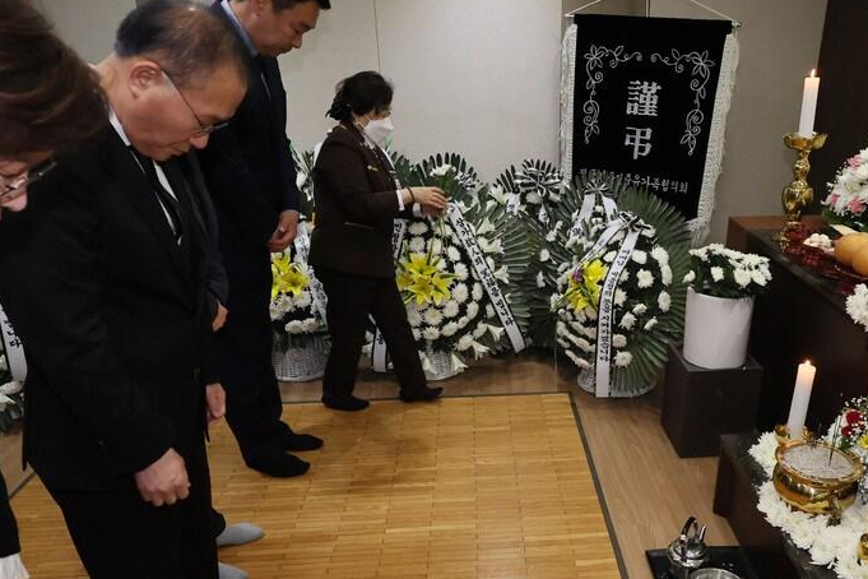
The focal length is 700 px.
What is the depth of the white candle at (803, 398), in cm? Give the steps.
Edges: (808, 358), (793, 439)
Real span ~ 26.2 cm
Apparent span = sqrt((808 - 793)**2 + (439 - 358)**2) = 82 px
Depth = focal length * real span / apparent span = 700 * 26.2 / 82 = 223.7 cm
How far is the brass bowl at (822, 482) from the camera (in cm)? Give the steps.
Edges: (771, 476), (862, 476)
Real span ~ 28.2 cm
Apparent span = 862 - 771 = 91 px
Depth = focal length * real span / apparent span = 700 * 28.2 / 91 = 216.9 cm
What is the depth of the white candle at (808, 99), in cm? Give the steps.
Edges: (812, 69), (805, 137)
Real span ~ 26.7 cm
Apparent span = sqrt((812 - 805)**2 + (137 - 69)**2) = 68 px
Depth = focal length * real span / apparent span = 700 * 26.7 / 68 = 274.9 cm
